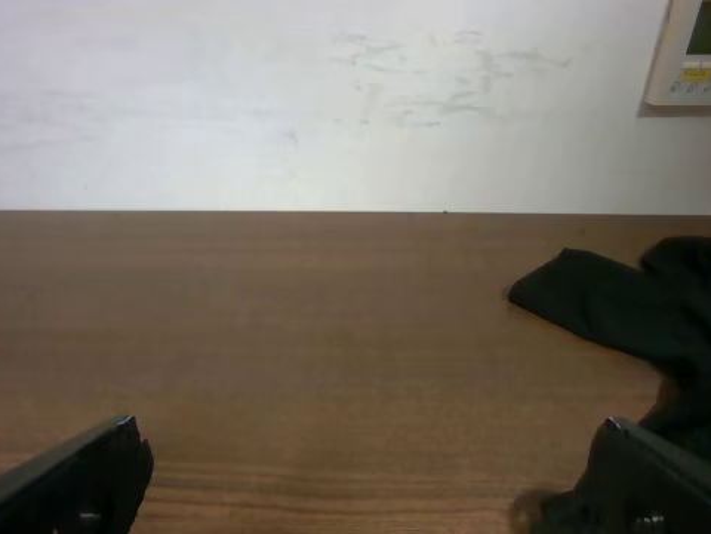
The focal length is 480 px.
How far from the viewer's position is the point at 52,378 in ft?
1.174

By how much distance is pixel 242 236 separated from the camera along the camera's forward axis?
1.844 feet

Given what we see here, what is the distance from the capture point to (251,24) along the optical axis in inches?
20.77

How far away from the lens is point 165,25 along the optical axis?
528 millimetres

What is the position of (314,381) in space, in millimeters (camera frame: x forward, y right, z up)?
(353, -29, -84)

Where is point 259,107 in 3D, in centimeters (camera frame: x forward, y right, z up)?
(57.1, -11.3, 18.9)

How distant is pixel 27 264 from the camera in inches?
20.00

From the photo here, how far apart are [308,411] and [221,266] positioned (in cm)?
22.8

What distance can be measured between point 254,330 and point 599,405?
0.886ft

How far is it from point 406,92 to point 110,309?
1.284 ft

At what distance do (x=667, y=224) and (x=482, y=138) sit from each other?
259 mm

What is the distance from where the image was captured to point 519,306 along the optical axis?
43.5 centimetres

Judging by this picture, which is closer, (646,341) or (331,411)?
(331,411)

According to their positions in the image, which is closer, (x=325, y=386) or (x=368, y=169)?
(x=325, y=386)

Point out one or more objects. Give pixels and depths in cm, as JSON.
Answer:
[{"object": "white wall", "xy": [268, 103], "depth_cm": 56.8}]

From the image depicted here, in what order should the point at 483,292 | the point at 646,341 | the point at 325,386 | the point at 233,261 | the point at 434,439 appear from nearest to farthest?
the point at 434,439, the point at 325,386, the point at 646,341, the point at 483,292, the point at 233,261

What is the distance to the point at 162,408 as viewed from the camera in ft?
1.088

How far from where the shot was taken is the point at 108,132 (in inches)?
23.04
